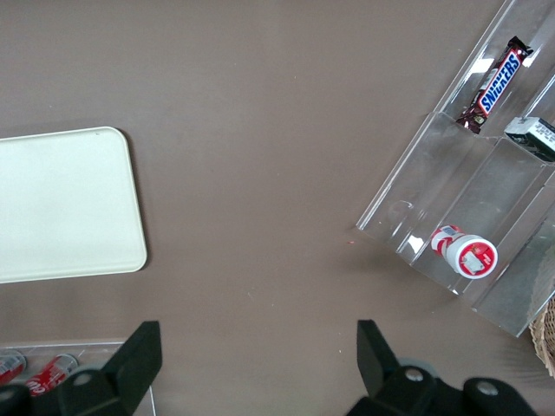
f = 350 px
Prompt: Is the cream tray located at [62, 204] at less than 100 centimetres from the camera?
Response: yep

Prompt: Measure the straight-line distance from the cream tray located at [62, 204] to the surface at [426, 61]. Answer in a sentence.
Response: From the cream tray located at [62, 204] to the surface at [426, 61] it is 66.1 centimetres.

Prompt: Is it the surface at [398, 368] or the surface at [164, 205] that's farther from the camera? Answer in a sentence.
Response: Between the surface at [398, 368] and the surface at [164, 205], the greater distance from the camera belongs to the surface at [164, 205].

Prompt: How far are the surface at [254, 275] and the surface at [164, 205] from each other? Answer in a sentence.
Response: Measured in 3D, the distance from the surface at [254, 275] to the surface at [164, 205] is 20.3 centimetres.

